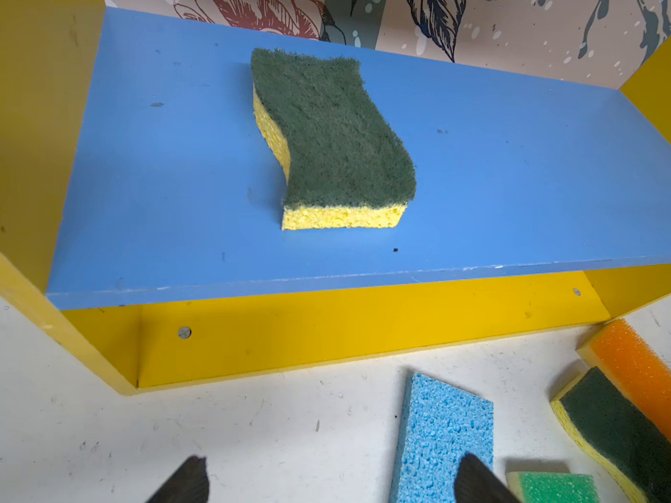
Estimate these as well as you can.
> If the photo were mistakenly rotated 180 degrees and then flipped top-to-bottom, which side of centre would the blue sponge at pixel <445, 429> be on, left or right? Return JSON.
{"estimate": "left"}
> If a scanner moves across this frame left to right, which of the orange sponge at pixel <616, 351> or the blue sponge at pixel <445, 429> gets scanned earlier? Return JSON.
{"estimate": "the blue sponge"}
> If fog creeps into the image from the top edge, which of the blue sponge at pixel <445, 429> or the orange sponge at pixel <616, 351> is swallowed first? Return JSON.
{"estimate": "the orange sponge"}
